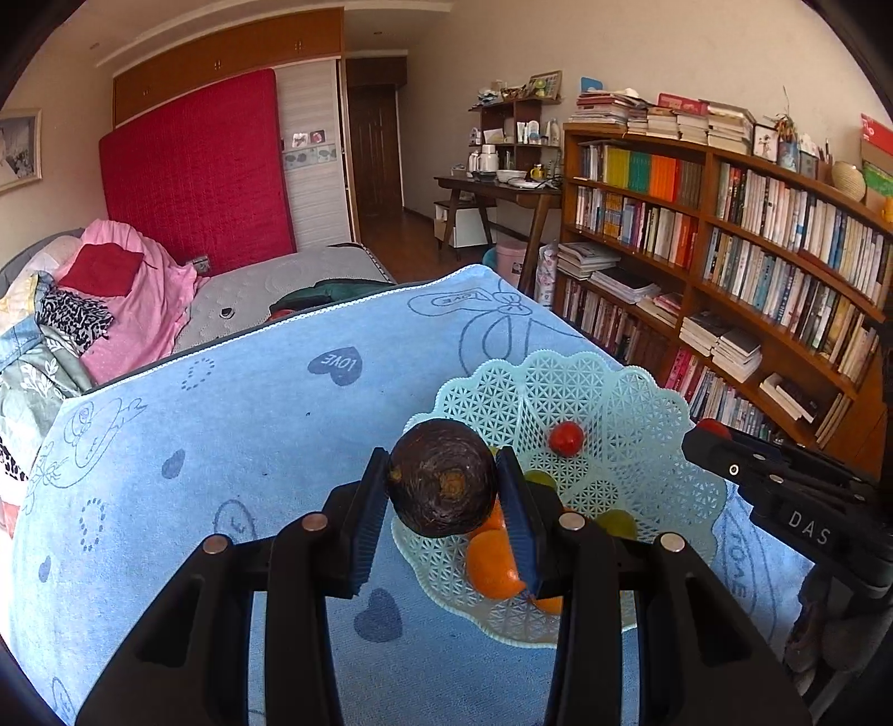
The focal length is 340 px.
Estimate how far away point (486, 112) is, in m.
2.057
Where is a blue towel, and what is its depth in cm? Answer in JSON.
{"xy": [237, 437], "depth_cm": 29.2}
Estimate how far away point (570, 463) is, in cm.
24.9
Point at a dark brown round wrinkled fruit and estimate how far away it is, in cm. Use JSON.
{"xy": [441, 482], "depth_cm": 10.7}
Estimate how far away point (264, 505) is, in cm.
23.4
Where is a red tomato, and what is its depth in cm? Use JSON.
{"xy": [565, 439], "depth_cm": 24.7}
